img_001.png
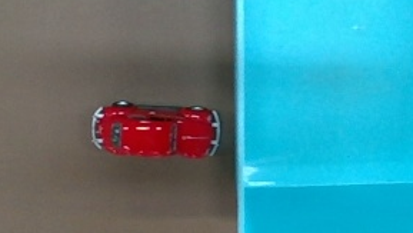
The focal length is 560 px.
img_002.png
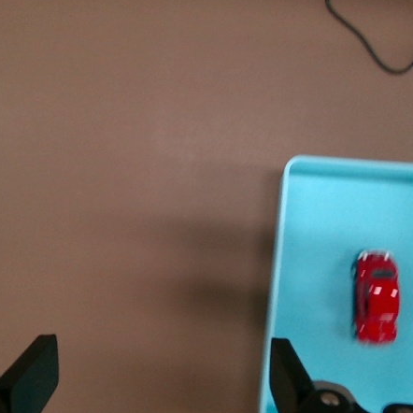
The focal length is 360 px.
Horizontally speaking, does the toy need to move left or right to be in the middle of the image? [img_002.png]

left

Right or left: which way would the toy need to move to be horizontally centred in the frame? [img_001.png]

right

